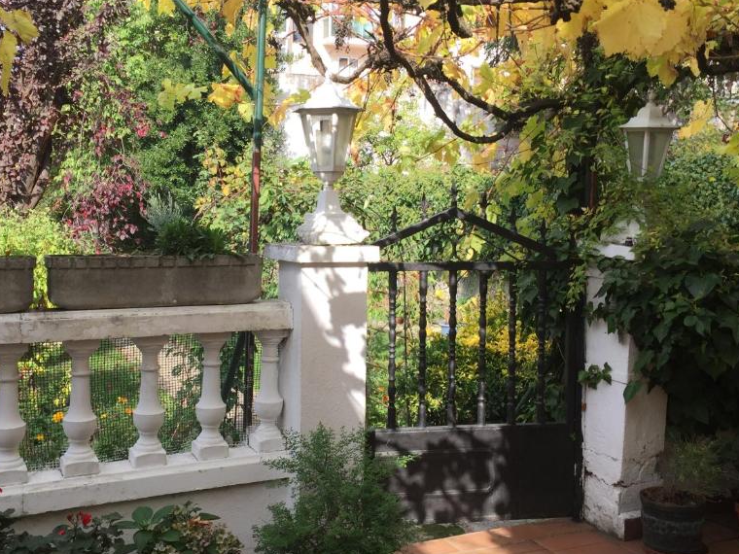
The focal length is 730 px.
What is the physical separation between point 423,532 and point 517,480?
0.57m

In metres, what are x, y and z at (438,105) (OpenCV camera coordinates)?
(0.32, -0.81, 3.44)

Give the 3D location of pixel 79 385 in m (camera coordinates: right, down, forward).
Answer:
(-1.11, 0.42, 2.73)

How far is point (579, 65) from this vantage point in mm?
4000

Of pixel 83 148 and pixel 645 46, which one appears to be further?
pixel 83 148

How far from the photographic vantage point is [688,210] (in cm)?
366

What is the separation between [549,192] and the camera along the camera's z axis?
415 cm

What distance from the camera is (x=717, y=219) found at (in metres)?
3.89

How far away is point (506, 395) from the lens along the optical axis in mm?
4821

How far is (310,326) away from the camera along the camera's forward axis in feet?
9.97

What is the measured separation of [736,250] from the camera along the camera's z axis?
3.51m

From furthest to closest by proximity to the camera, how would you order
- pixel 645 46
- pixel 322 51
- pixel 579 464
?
1. pixel 322 51
2. pixel 579 464
3. pixel 645 46

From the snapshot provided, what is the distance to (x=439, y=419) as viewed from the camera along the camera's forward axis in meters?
4.81

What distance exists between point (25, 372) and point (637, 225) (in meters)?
3.33

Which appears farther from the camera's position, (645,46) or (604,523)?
(604,523)

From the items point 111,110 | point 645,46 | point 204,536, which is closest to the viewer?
point 645,46

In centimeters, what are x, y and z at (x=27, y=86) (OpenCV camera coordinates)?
(-374, -208, 775)

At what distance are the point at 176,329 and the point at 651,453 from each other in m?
2.50

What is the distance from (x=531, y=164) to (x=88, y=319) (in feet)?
8.63

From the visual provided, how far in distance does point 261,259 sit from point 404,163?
2576 mm

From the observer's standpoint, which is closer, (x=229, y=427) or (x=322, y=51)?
(x=229, y=427)

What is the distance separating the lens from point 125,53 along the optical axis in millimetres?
14450

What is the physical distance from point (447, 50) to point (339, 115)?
1435 millimetres
